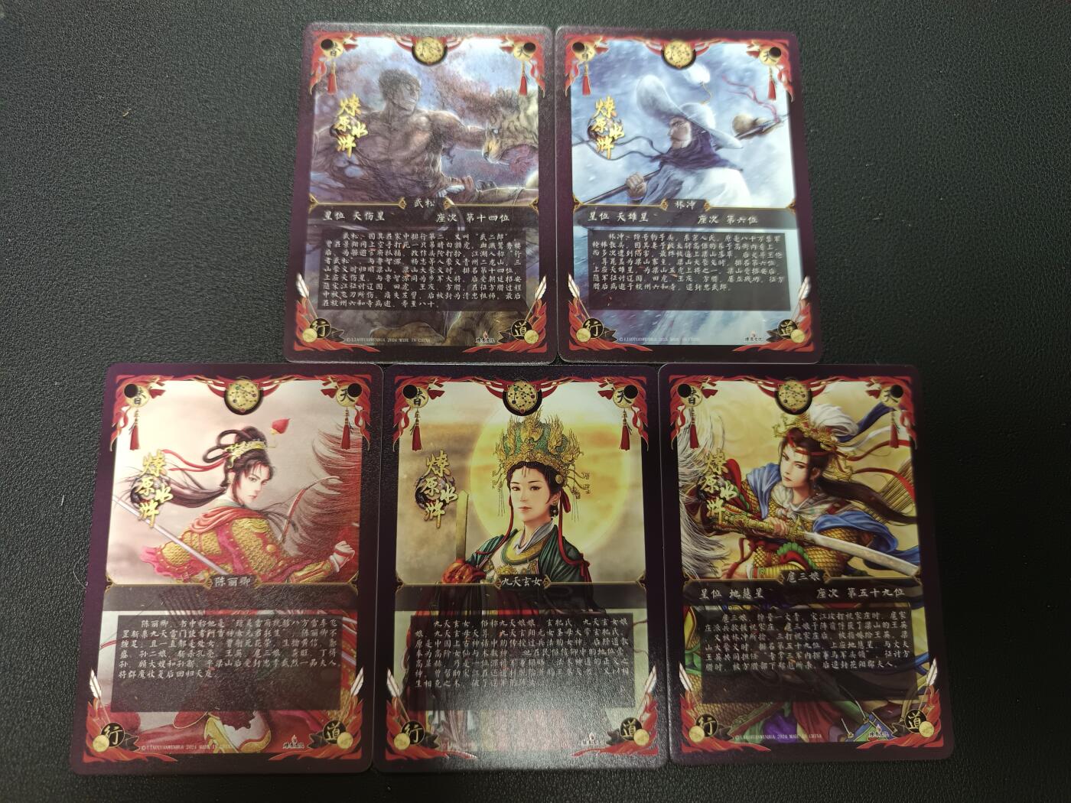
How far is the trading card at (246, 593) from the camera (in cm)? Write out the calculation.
Edge pixels: (225, 363), (225, 773)
True span ≈ 9.0 cm
Span in the image = 773 - 363 = 410 px
Focal length ≈ 740 px
Depth = focal length × true span / span in the image = 740 × 9.0 / 410 = 16.2 cm
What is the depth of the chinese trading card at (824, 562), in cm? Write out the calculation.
Edge pixels: (804, 365), (804, 762)
True span ≈ 9.0 cm
Span in the image = 762 - 365 = 397 px
Depth = focal length × true span / span in the image = 740 × 9.0 / 397 = 16.8 cm
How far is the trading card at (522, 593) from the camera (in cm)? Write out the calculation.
Edge pixels: (522, 367), (522, 769)
True span ≈ 9.0 cm
Span in the image = 769 - 367 = 402 px
Depth = focal length × true span / span in the image = 740 × 9.0 / 402 = 16.6 cm
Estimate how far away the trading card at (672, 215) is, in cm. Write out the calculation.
Edge pixels: (687, 31), (687, 360)
True span ≈ 8.1 cm
Span in the image = 360 - 31 = 329 px
Depth = focal length × true span / span in the image = 740 × 8.1 / 329 = 18.2 cm
